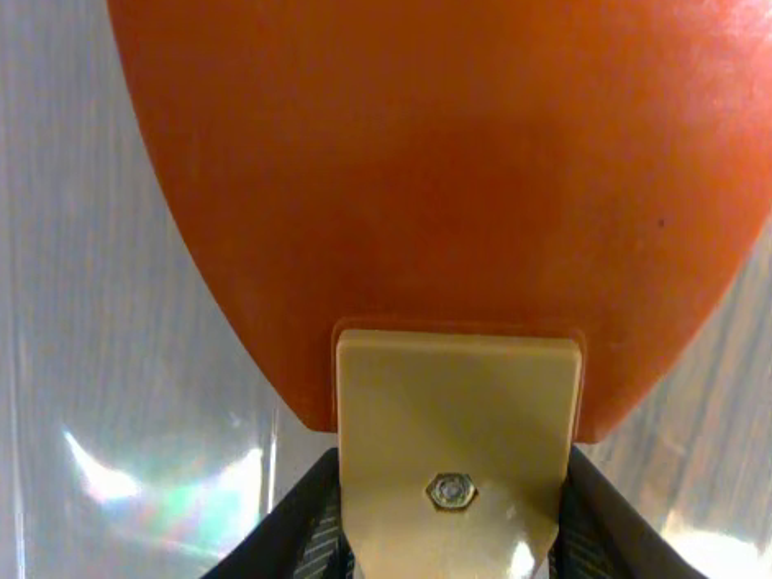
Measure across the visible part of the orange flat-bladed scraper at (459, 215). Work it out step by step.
Physical span ~ 8.4 cm
Endpoints: (174, 215), (769, 215)
Span in the image = 769 - 174 = 595 px
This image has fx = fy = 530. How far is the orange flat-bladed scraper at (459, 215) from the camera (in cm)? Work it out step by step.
Distance from the camera = focal length * physical span / span in the image = 530 * 8.4 / 595 = 7.5 cm
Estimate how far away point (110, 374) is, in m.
0.181
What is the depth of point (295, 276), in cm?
7.6
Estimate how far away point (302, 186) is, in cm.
7.2
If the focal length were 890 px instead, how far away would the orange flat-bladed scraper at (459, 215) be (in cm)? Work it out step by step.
Distance from the camera = focal length * physical span / span in the image = 890 * 8.4 / 595 = 12.6 cm
